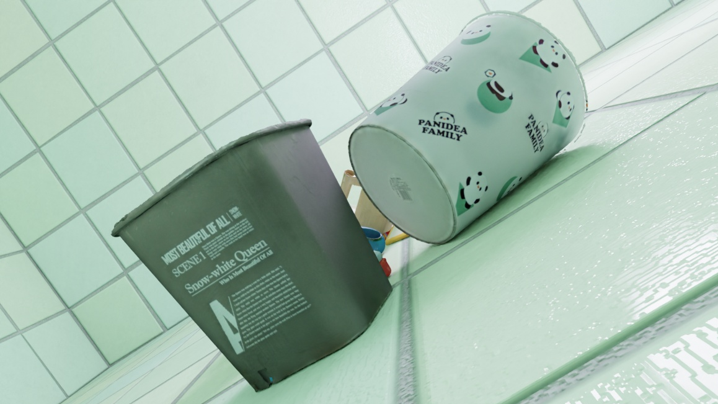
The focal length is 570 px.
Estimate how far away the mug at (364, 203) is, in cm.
107.4
